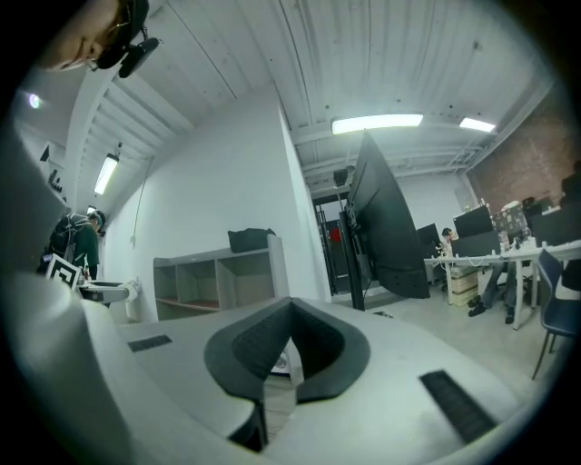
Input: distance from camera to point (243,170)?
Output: around 73.4 centimetres
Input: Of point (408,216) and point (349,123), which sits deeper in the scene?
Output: point (349,123)
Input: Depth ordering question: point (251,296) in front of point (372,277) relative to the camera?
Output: yes
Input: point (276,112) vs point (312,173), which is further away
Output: point (312,173)
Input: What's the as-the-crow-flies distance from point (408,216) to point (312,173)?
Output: around 211.6 centimetres
